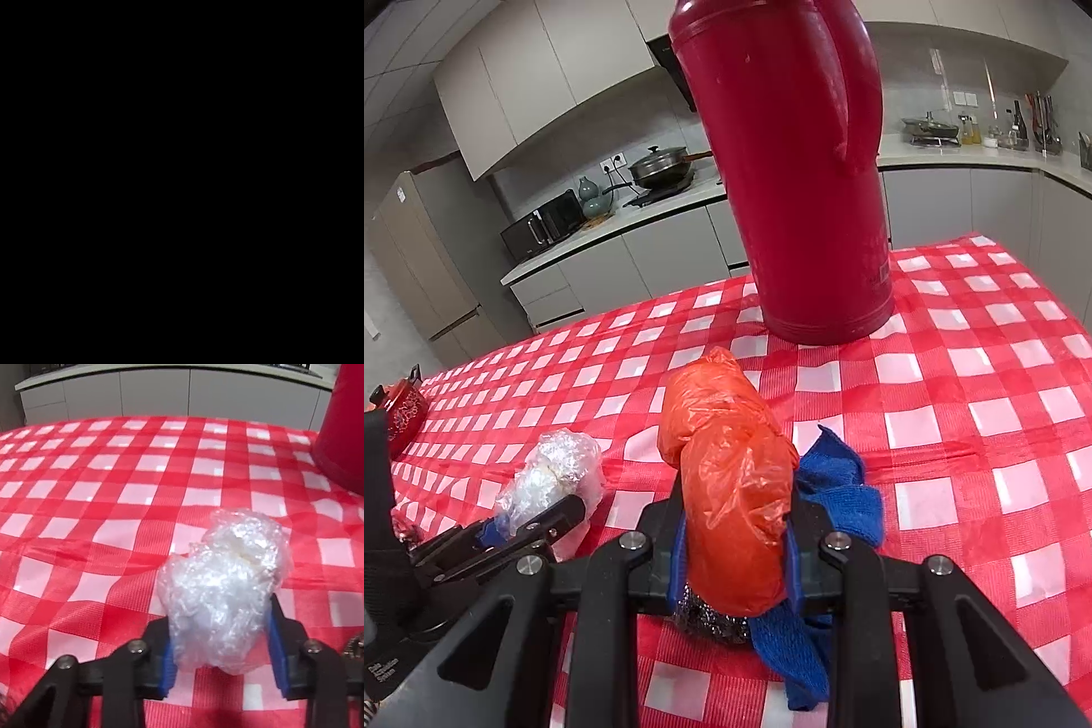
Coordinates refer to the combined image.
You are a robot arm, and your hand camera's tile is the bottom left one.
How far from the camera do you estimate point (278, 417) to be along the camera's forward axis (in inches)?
49.64

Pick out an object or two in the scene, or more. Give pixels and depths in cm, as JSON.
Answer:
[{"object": "red-and-white checked cloth", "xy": [71, 513], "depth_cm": 22.5}]

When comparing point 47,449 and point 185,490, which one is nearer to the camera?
point 185,490

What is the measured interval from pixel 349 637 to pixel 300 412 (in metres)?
1.50

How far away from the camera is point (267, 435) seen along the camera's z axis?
32.2 centimetres

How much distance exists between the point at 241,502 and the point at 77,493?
0.569ft

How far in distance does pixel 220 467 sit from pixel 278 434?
14.5cm

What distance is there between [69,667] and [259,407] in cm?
153.6

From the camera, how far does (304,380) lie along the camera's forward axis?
3.431 ft

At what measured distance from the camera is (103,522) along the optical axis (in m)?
0.21

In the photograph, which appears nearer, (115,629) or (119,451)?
(115,629)

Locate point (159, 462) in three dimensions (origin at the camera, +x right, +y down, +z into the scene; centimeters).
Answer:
(-2.8, -9.7, 27.4)

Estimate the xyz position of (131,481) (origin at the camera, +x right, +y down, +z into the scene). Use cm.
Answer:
(-5.6, -6.8, 25.2)

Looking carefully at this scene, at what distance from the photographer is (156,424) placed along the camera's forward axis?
0.35 m

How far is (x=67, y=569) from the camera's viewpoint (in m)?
0.18

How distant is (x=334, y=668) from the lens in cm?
5.8

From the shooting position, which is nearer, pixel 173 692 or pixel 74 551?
pixel 173 692

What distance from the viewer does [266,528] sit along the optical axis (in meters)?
0.11
